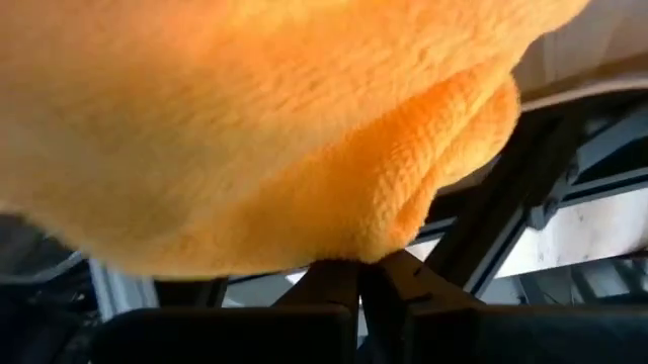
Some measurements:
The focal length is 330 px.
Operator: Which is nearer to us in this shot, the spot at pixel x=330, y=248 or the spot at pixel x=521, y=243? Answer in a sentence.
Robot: Between the spot at pixel x=521, y=243 and the spot at pixel x=330, y=248, the nearer to the camera turns out to be the spot at pixel x=330, y=248.
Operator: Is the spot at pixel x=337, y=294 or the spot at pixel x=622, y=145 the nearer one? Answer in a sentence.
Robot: Of the spot at pixel x=337, y=294 and the spot at pixel x=622, y=145, the shallower in depth is the spot at pixel x=337, y=294.
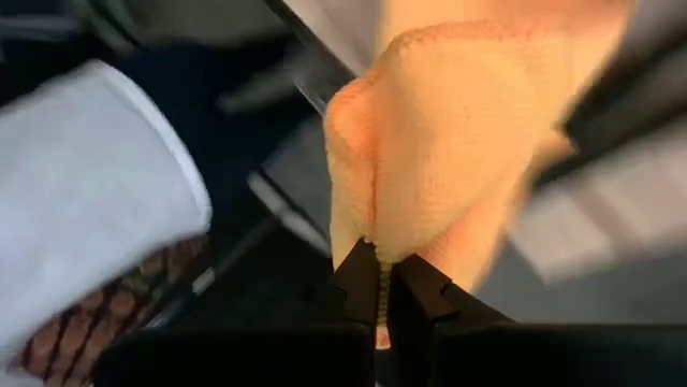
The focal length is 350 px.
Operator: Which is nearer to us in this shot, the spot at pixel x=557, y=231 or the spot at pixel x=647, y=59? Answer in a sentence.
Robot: Between the spot at pixel x=647, y=59 and the spot at pixel x=557, y=231, the nearer to the camera turns out to be the spot at pixel x=647, y=59.
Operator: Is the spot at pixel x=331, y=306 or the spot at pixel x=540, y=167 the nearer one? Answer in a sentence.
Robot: Of the spot at pixel x=331, y=306 and the spot at pixel x=540, y=167, the shallower in depth is the spot at pixel x=331, y=306.
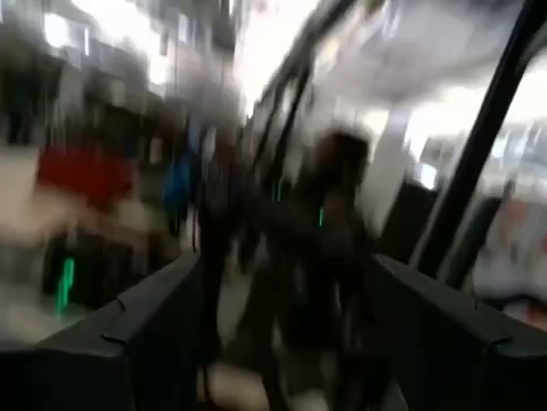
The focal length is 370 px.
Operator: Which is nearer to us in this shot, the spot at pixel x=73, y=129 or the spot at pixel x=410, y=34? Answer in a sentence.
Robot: Between the spot at pixel x=410, y=34 and the spot at pixel x=73, y=129, the nearer to the camera turns out to be the spot at pixel x=410, y=34.
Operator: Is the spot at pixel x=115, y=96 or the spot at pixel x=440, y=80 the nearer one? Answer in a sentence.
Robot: Of the spot at pixel x=115, y=96 and the spot at pixel x=440, y=80, the shallower in depth is the spot at pixel x=440, y=80.
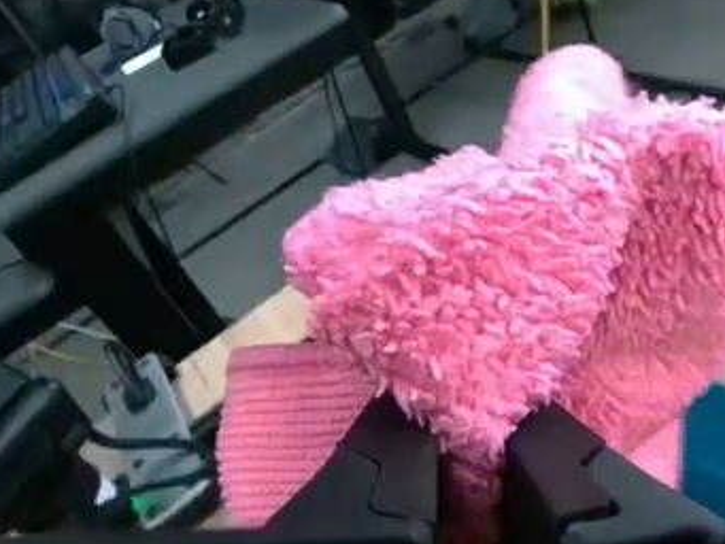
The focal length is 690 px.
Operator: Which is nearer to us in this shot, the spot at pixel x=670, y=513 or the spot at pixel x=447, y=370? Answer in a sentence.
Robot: Between the spot at pixel x=447, y=370 and the spot at pixel x=670, y=513, the nearer to the camera turns out to be the spot at pixel x=670, y=513.
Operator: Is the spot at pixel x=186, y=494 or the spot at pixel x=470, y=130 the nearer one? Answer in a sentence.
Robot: Of the spot at pixel x=186, y=494 and the spot at pixel x=470, y=130, the shallower in depth is the spot at pixel x=186, y=494.
